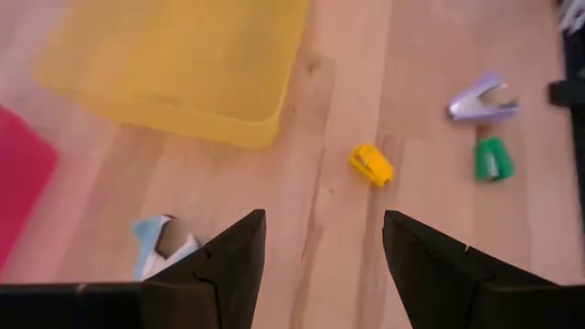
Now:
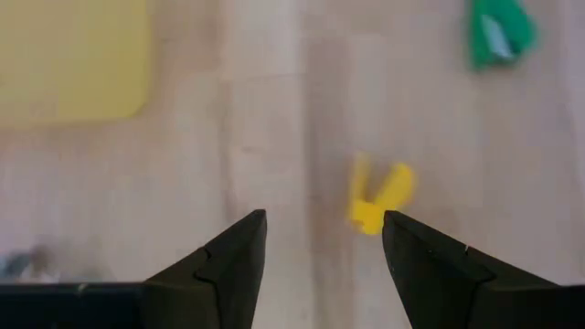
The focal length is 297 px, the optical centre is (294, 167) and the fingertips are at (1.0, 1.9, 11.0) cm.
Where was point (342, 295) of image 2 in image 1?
[375, 303]
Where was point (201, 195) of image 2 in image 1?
[294, 211]
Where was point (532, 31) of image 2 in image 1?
[511, 166]
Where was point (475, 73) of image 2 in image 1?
[475, 183]
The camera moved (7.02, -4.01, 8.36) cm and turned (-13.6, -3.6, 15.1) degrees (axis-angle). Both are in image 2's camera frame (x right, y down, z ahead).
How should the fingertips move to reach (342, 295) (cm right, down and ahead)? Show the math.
Same point in image 1: (375, 303)
Lens distortion: small
Without the rotation = (375, 303) rotated by (13.6, 3.6, -15.1) degrees = (412, 201)
Disparity in y = 201 - 295 = -94 px
Pixels from centre = 201 - 167 = 34 px
Depth = (focal length * move down - pixels from centre * move ahead) / disparity = (297 * (-4.01) - 34 * 8.36) / (-94) = (-1190.97 - 284.24) / (-94) = -1475.21 / (-94) = 15.7 cm
Right of the camera = (x - centre x) * depth / focal length = (342 - 294) * 15.7 / 297 = 2.5 cm
Down from the camera = (y - centre y) * depth / focal length = (295 - 167) * 15.7 / 297 = 6.8 cm
Offset = (right, down, depth) - fingertips = (2.5, 6.8, 15.7) - (1.0, 1.9, 11.0) = (1.5, 4.9, 4.7) cm
If I closed now, would that point be between the fingertips? no
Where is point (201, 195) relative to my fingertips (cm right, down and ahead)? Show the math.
Same point in image 1: (294, 211)
Lens distortion: small
Without the rotation = (294, 211) rotated by (13.6, 3.6, -15.1) degrees = (315, 137)
Disparity in x = 315 - 201 = 114 px
Pixels from centre = 315 - 294 = 21 px
Depth = (focal length * move right - pixels from centre * move ahead) / disparity = (297 * 7.02 - 21 * 8.36) / 114 = (2084.94 - 175.56) / 114 = 1909.38 / 114 = 16.7 cm
Right of the camera = (x - centre x) * depth / focal length = (201 - 294) * 16.7 / 297 = -5.2 cm
Down from the camera = (y - centre y) * depth / focal length = (195 - 167) * 16.7 / 297 = 1.6 cm
Offset = (right, down, depth) - fingertips = (-5.2, 1.6, 16.7) - (1.0, 1.9, 11.0) = (-6.2, -0.3, 5.7) cm
If I closed now, would that point be between the fingertips? no
